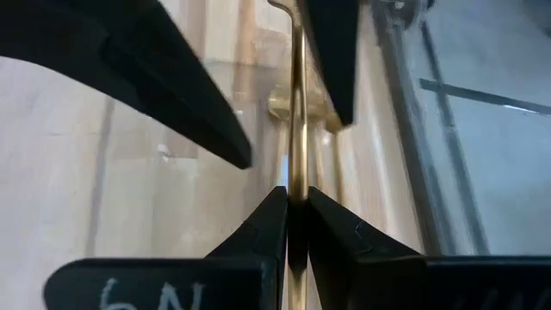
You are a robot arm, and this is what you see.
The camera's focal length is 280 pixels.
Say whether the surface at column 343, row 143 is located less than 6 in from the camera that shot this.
Nope.
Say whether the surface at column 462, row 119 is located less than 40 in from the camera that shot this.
Nope.
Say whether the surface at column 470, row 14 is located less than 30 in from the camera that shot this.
Nope.
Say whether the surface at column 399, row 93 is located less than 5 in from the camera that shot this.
Nope.
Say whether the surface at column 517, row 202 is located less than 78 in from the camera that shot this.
Yep.
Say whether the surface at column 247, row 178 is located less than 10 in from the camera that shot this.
Yep.
